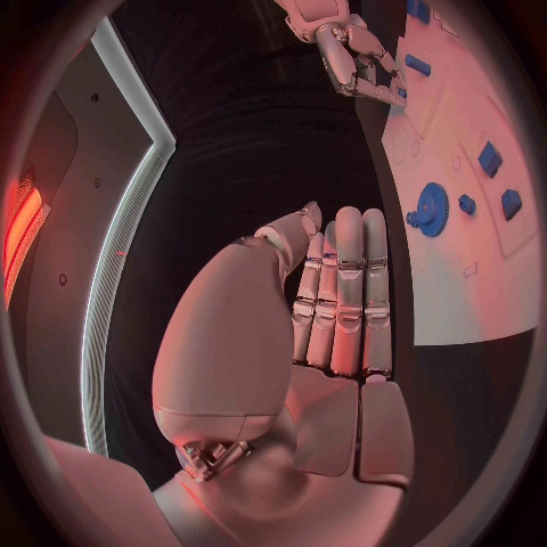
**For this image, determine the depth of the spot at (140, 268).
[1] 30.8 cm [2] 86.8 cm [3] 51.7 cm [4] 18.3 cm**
2

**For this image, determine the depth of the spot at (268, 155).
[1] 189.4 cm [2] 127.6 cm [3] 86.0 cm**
3

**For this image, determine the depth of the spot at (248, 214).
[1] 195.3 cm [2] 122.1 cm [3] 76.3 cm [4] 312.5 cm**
3

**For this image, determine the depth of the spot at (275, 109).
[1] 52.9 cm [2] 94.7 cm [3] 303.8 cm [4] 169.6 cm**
2

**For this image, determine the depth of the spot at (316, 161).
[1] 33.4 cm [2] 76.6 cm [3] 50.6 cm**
2

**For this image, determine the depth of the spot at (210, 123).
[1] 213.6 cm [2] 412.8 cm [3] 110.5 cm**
3

